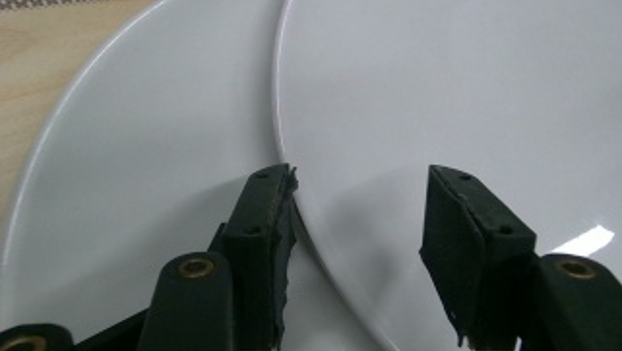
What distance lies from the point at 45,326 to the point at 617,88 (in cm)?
20.0

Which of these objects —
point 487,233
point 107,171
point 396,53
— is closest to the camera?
point 487,233

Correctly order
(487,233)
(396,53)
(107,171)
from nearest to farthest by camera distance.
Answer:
(487,233)
(107,171)
(396,53)

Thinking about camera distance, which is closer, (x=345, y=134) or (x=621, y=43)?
(x=345, y=134)

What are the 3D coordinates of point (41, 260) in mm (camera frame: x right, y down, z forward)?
(-53, 17, 84)

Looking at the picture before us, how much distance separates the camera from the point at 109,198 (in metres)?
0.091

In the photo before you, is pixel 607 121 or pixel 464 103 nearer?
pixel 464 103

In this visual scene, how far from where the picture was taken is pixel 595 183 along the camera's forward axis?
0.148 metres

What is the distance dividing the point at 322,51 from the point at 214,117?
38 millimetres

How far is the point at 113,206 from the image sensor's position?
9.1 cm

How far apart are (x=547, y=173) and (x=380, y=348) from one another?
0.091m

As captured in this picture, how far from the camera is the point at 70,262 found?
85 millimetres

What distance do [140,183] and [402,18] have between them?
0.099 meters

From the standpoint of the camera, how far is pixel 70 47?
12.2 centimetres

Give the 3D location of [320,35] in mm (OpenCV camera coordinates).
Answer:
(3, -40, 122)

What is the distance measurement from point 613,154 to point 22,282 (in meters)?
0.189

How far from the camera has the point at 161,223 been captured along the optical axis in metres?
0.093

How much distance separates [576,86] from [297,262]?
0.450 ft

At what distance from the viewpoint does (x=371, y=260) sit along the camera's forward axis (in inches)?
3.85

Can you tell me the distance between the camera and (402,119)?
12.3 cm

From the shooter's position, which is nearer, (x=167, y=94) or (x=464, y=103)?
(x=167, y=94)

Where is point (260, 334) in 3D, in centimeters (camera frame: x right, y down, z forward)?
(-0.9, 2.8, 7.4)

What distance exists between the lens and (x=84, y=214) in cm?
8.9
